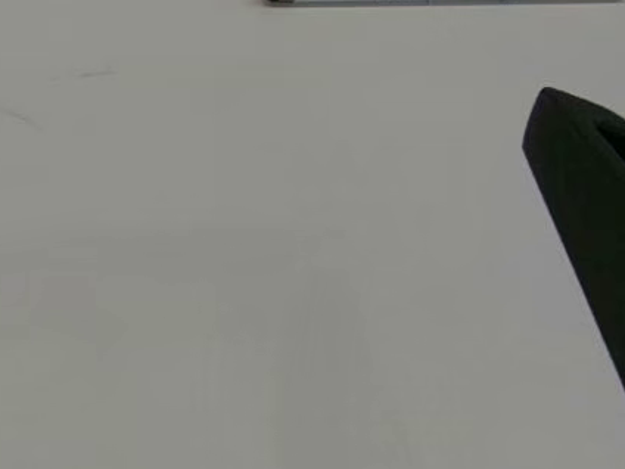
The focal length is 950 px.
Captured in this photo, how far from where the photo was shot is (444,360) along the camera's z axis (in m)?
0.26

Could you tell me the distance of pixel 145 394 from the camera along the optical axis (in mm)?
234

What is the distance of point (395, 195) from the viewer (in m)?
0.30

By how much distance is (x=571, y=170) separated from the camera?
0.12m

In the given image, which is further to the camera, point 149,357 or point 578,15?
point 578,15

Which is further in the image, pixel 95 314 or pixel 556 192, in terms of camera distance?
pixel 95 314

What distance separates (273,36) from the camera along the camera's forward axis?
0.35 metres

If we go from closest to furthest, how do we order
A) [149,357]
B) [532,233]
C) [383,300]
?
[149,357], [383,300], [532,233]

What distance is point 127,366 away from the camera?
239 mm

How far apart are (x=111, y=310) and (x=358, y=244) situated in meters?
0.07

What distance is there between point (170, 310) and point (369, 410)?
56mm

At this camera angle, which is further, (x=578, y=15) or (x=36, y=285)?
(x=578, y=15)

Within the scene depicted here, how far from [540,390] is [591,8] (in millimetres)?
192

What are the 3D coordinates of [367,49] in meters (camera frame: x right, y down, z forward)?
(0.019, -0.067, 0.352)

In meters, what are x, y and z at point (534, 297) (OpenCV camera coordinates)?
(0.057, 0.016, 0.276)

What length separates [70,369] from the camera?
0.23m

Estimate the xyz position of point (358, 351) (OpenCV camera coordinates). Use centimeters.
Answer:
(1.0, 3.0, 25.3)

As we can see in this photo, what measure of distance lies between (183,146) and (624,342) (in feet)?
0.68

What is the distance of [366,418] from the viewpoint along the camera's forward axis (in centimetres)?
23.9

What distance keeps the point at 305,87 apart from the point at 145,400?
5.50 inches

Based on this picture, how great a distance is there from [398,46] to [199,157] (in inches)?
3.87

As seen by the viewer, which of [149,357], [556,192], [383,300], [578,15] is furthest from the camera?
[578,15]

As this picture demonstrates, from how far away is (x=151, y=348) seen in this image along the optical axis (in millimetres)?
243
